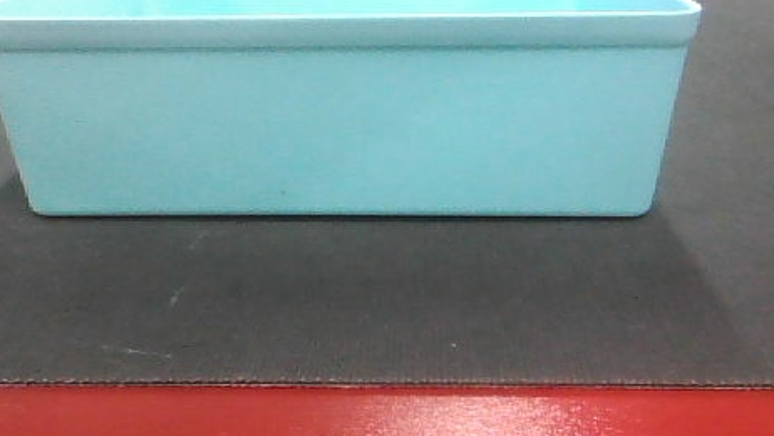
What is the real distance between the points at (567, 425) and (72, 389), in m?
0.171
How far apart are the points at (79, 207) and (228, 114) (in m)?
0.089
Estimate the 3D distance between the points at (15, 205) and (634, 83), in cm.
30.7
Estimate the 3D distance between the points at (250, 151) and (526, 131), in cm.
12.7
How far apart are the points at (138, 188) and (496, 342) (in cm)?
18.7
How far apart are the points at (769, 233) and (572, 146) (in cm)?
9.9
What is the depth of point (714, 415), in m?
0.271
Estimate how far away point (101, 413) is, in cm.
28.0
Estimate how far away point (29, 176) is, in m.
0.390
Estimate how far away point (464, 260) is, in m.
0.364
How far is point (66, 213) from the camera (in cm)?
39.7
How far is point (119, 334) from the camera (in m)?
0.317
